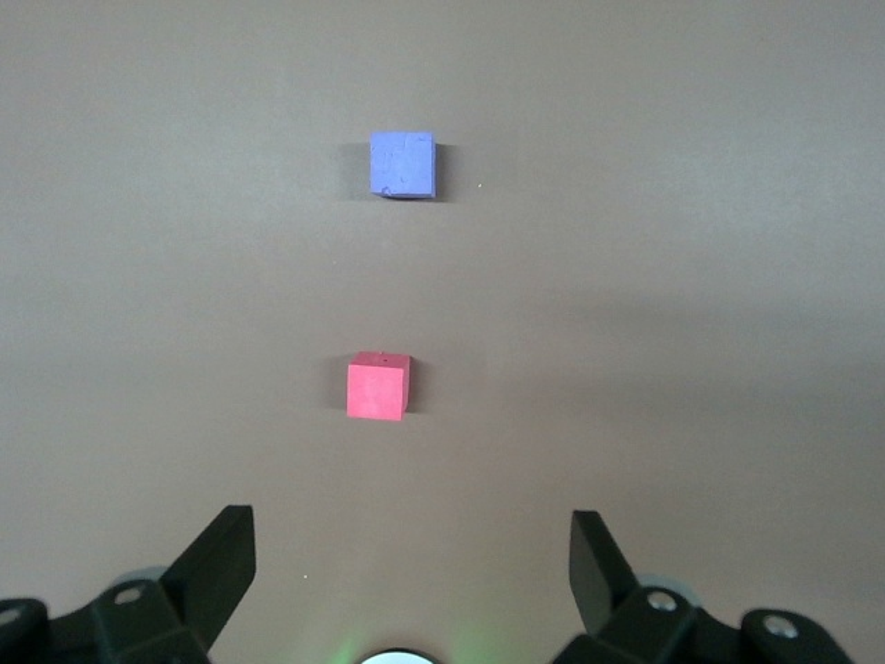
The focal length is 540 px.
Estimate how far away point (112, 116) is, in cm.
58.6
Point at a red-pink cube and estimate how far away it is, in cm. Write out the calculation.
Pixel: (378, 386)
Endpoints: (375, 420), (380, 352)
Apparent size = √((380 - 375)² + (420 - 352)²) = 68 px
Real size ≈ 7.7 cm
Distance = focal length · real size / apparent size = 540 · 7.7 / 68 = 61.1 cm
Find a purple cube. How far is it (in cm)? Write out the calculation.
Pixel: (403, 165)
Endpoints: (368, 164), (435, 166)
Apparent size = √((435 - 368)² + (166 - 164)²) = 67 px
Real size ≈ 6.7 cm
Distance = focal length · real size / apparent size = 540 · 6.7 / 67 = 54.0 cm
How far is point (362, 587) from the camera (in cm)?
68.8
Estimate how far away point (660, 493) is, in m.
0.645
